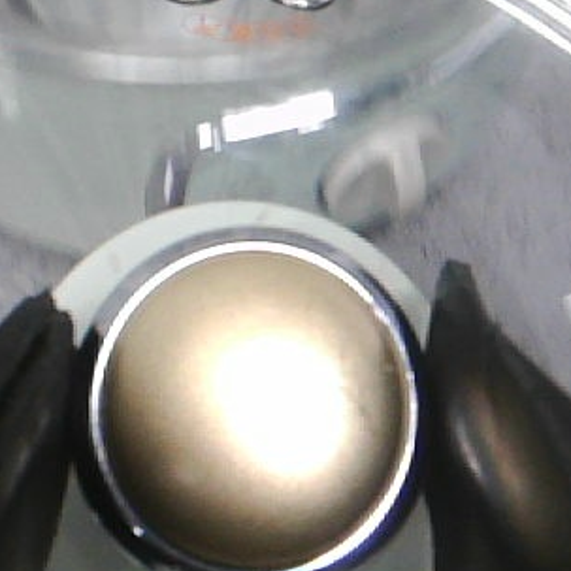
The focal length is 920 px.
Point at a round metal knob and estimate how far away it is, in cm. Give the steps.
Location: (257, 407)
Endpoints: (93, 410), (415, 410)
Size in pixels = 415 − 93 = 322 px
Actual size ≈ 3.7 cm
Depth = focal length × actual size ÷ size in pixels = 920 × 3.7 ÷ 322 = 10.6 cm
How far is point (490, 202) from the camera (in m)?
0.35
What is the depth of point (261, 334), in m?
0.11
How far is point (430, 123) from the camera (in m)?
0.25
